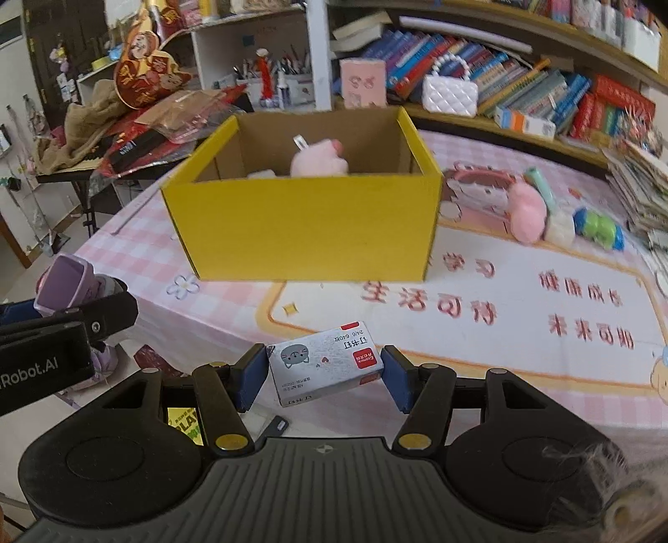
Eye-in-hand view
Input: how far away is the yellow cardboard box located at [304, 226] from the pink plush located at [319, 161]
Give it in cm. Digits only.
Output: 14.1
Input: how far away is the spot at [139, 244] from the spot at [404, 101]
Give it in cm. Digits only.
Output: 67.0
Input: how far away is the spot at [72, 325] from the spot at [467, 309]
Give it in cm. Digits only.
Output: 30.8
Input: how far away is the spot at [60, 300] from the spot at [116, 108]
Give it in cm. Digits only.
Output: 106.9
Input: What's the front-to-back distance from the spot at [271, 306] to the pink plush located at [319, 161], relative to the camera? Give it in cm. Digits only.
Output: 6.7
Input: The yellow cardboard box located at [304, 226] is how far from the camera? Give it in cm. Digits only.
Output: 27.2
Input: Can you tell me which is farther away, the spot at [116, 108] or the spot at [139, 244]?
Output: spot at [116, 108]
